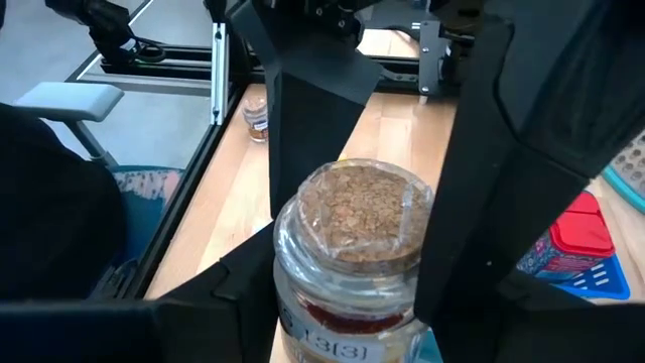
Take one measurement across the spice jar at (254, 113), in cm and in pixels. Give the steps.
Real size: about 6.3 cm
Edge pixels: (254, 97), (254, 140)
Size in pixels = 140 - 97 = 43 px
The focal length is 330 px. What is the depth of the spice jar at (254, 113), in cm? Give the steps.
Distance from the camera = focal length * real size / size in pixels = 330 * 6.3 / 43 = 48.3 cm
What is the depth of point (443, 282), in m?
0.061
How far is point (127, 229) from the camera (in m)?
0.636
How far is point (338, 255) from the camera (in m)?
0.073
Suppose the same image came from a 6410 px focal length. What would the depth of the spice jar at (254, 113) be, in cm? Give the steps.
Distance from the camera = focal length * real size / size in pixels = 6410 * 6.3 / 43 = 939.1 cm
